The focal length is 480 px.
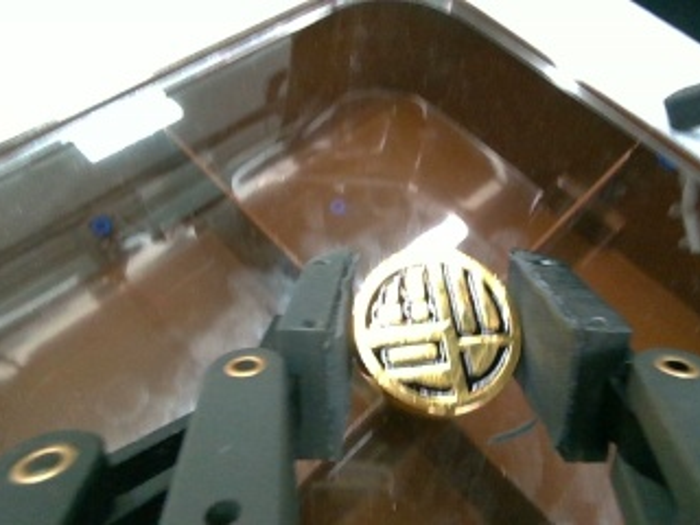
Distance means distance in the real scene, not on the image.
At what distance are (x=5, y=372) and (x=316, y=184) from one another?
13.1 centimetres

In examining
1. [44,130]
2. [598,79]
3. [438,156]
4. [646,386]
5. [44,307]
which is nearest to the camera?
[646,386]

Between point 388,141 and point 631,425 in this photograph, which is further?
point 388,141

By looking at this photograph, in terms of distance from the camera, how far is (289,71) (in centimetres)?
19.9

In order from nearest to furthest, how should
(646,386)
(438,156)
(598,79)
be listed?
(646,386) < (438,156) < (598,79)

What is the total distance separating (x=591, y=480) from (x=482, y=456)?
3.9cm

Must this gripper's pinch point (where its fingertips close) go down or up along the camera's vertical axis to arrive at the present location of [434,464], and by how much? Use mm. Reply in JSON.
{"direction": "down", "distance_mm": 61}

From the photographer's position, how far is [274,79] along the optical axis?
196 millimetres

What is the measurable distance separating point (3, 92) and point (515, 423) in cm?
28.7

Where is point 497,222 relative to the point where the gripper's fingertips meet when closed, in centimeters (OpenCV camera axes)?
(4.6, -2.5, 9.3)

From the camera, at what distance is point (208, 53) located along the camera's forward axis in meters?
0.173

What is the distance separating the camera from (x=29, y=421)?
163 mm

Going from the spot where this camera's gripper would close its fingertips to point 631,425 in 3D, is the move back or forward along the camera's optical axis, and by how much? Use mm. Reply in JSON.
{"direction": "back", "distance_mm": 48}

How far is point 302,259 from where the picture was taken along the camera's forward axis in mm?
194

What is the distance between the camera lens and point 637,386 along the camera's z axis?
0.207 feet

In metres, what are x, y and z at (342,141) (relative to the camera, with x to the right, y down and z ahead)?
(-0.003, -0.057, 0.224)

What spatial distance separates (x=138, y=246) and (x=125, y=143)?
43 mm

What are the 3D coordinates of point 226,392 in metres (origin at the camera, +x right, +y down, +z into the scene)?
(-0.016, 0.017, 0.064)

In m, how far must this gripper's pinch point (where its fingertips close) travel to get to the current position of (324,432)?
0.047

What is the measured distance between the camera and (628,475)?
0.063 m

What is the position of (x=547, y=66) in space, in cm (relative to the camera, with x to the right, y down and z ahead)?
(7.5, -7.4, 17.4)

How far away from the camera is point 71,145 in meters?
0.156

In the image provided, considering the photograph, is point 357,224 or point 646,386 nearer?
point 646,386

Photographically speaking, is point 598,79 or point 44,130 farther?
point 598,79

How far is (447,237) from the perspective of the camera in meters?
0.201

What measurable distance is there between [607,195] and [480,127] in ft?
0.216

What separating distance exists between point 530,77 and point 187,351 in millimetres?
166
